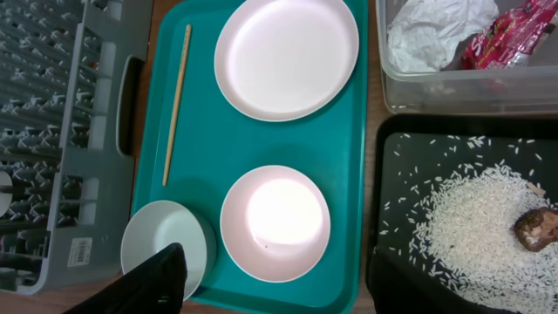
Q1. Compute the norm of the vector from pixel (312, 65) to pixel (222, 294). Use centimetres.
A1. 30.4 cm

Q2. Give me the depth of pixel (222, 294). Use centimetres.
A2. 34.6 cm

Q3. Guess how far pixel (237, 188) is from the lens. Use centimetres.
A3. 32.2 cm

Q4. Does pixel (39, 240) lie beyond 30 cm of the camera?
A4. yes

